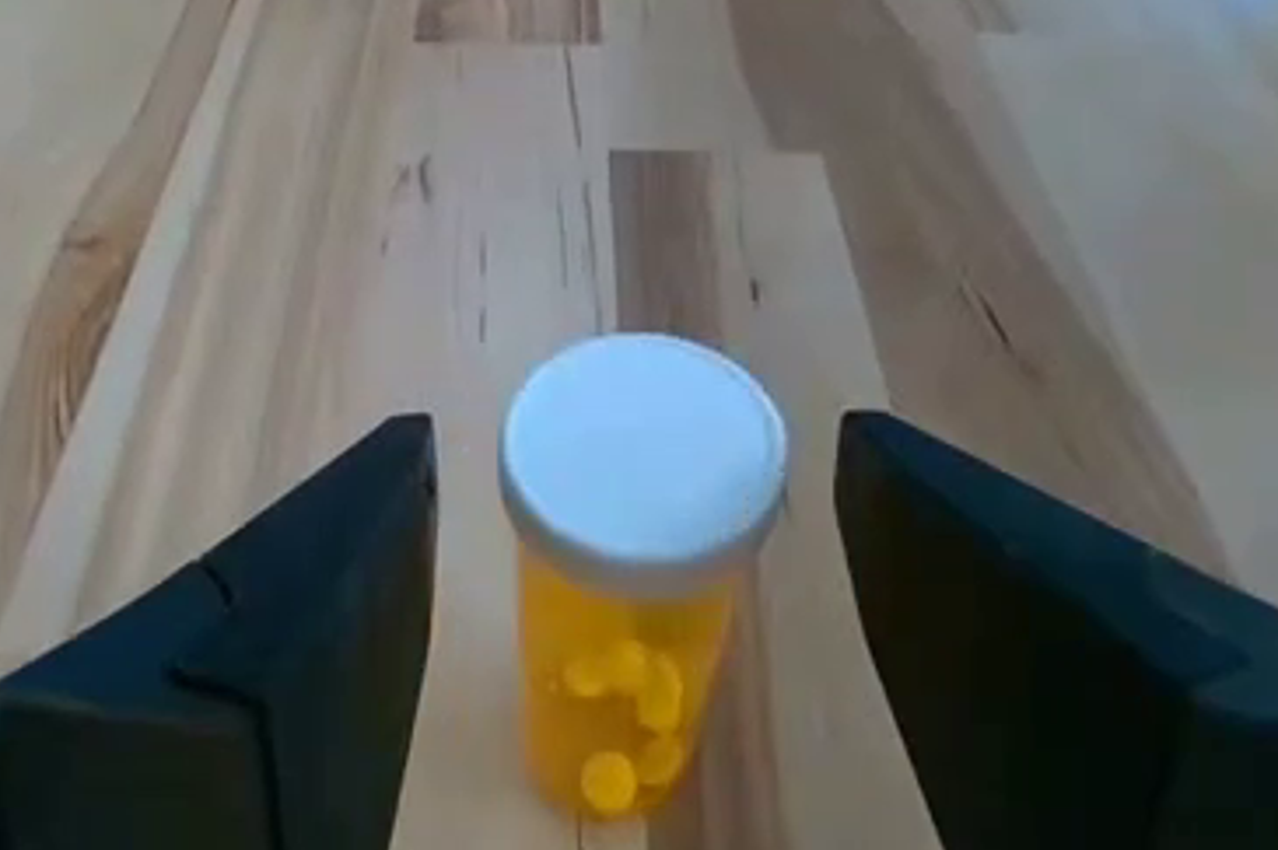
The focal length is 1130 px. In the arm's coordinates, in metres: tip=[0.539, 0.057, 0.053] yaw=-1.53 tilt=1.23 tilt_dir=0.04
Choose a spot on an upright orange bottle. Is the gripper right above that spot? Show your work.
Upright orange bottle: pixel (631, 568)
Going straight down, the gripper lands at: (659, 457)
Error right in the image: about -0.004 m
Error up in the image: about -0.015 m
Image right, in the arm's axes = (cos(yaw), sin(yaw)) = (cos(-1.53), sin(-1.53)) = (0.041, -0.999)
Image up, in the arm's axes = (-sin(yaw), cos(yaw)) = (0.999, 0.041)
Move = error right * image right + error up * image up = -0.004 * (0.041, -0.999) + (-0.015) * (0.999, 0.041) = (-0.015, 0.003) m
New position = tip + move = (0.539, 0.057) + (-0.015, 0.003) = (0.524, 0.060) m
Distance to move = sqrt((-0.015)^2 + 0.003^2) = 0.015 m
Lined up (within 0.02 m)? 0.015 < 0.02, so yes
